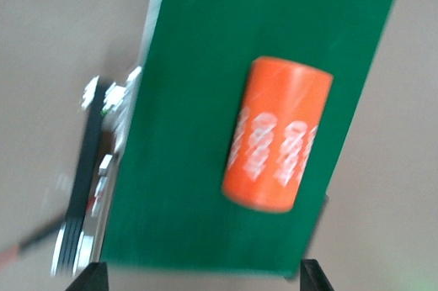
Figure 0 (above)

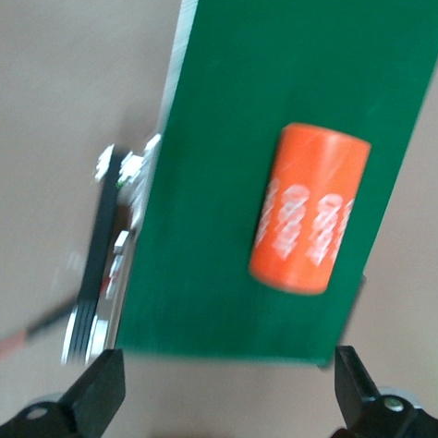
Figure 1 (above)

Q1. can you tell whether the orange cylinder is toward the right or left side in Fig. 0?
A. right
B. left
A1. A. right

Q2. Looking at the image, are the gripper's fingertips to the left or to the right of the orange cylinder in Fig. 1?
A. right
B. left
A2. B. left

